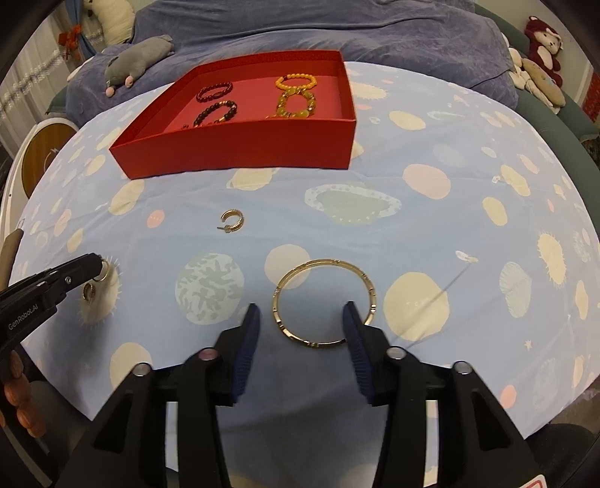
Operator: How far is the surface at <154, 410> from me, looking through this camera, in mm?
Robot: Approx. 53mm.
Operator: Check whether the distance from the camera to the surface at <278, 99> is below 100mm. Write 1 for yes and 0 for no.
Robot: 0
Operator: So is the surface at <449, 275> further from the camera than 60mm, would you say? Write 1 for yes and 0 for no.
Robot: 1
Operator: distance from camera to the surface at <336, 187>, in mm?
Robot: Approx. 176mm.
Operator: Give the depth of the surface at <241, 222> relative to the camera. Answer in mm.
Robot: Approx. 165mm.
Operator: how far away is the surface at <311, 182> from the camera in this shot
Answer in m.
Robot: Approx. 0.179m.
